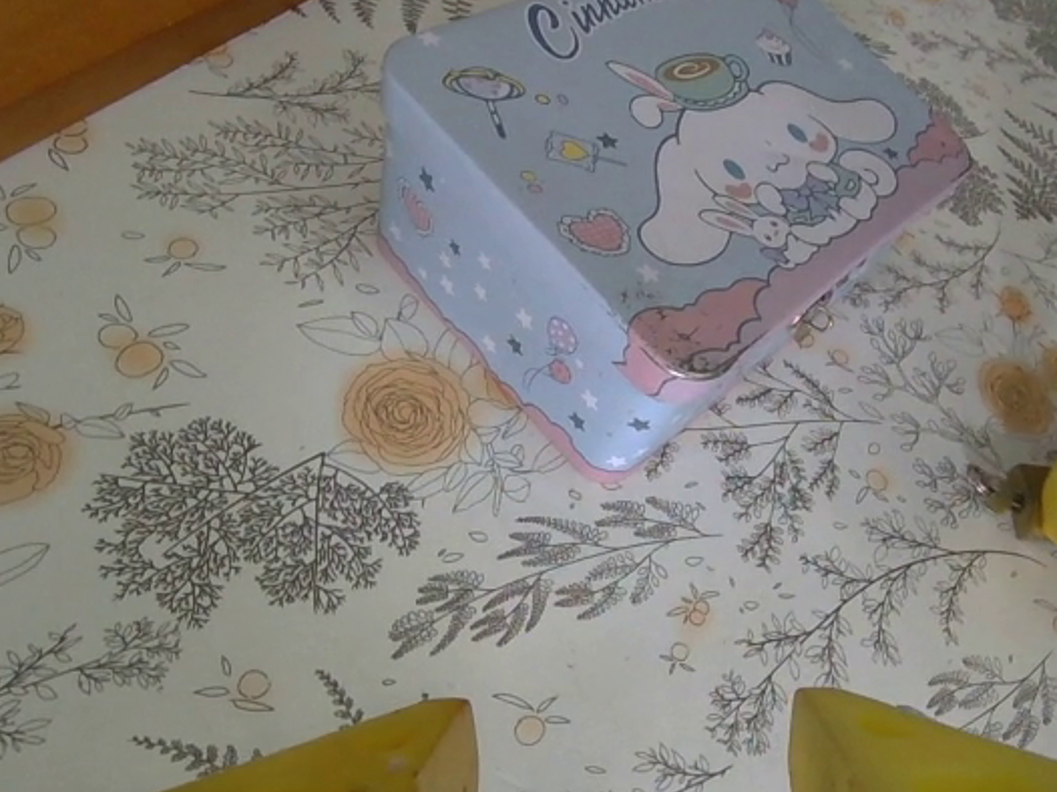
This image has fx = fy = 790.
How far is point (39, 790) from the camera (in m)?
0.178
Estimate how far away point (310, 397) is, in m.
0.240
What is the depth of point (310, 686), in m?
0.205
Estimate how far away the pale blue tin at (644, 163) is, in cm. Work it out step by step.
Physical span ≈ 12.8 cm
Edges: (505, 6), (789, 326)
Span in the image = √((789 - 505)² + (326 - 6)²) = 428 px
Depth = focal length · physical span / span in the image = 790 · 12.8 / 428 = 23.6 cm
